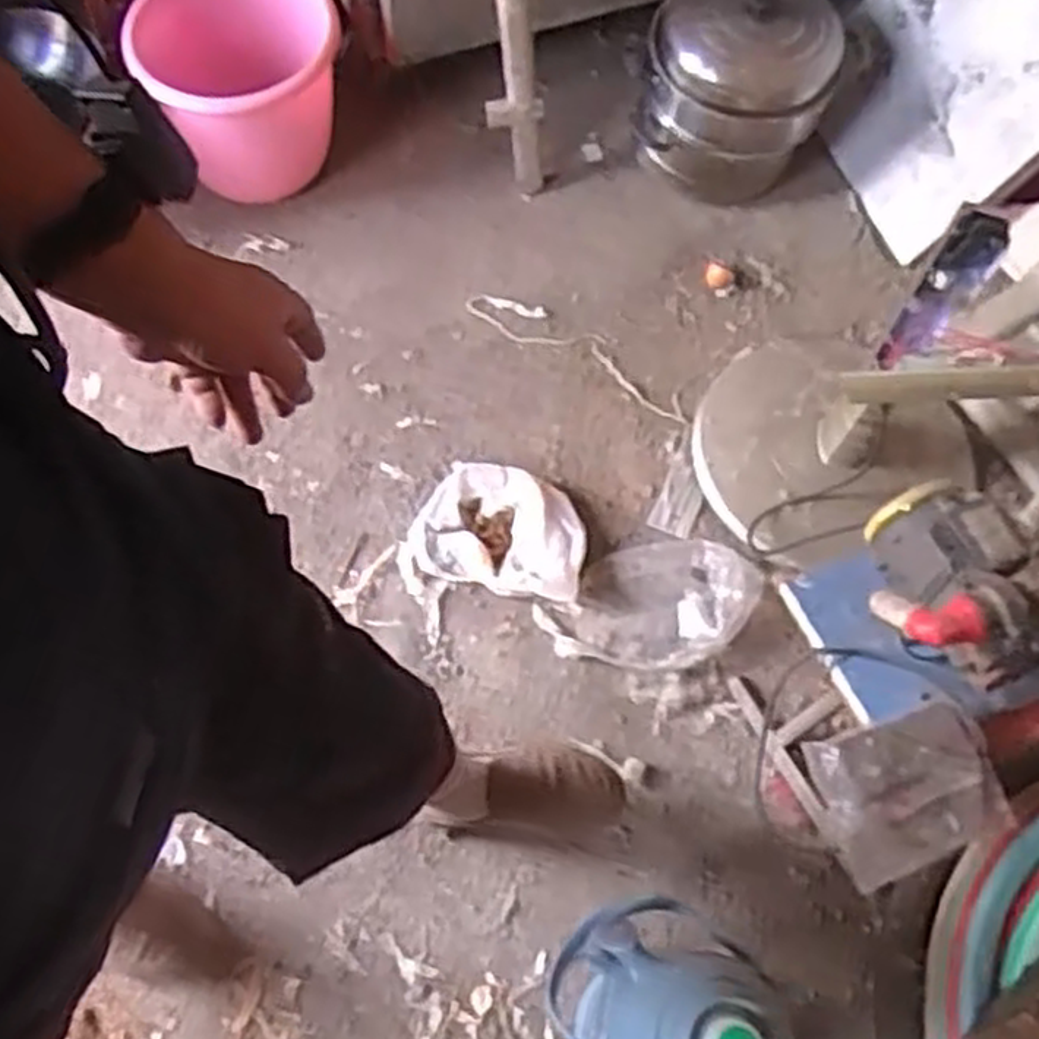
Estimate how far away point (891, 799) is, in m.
0.975
